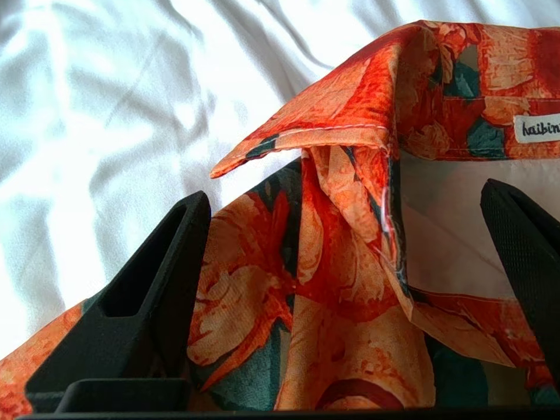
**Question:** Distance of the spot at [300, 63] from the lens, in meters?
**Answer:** 0.206 m

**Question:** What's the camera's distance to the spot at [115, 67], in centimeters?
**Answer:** 19.6 cm

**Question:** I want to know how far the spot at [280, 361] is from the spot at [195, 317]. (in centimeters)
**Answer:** 3.6 cm

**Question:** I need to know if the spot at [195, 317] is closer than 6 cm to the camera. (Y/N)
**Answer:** N

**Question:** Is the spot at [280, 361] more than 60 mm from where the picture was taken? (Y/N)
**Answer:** Y

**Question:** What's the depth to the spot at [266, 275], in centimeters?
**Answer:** 14.2 cm

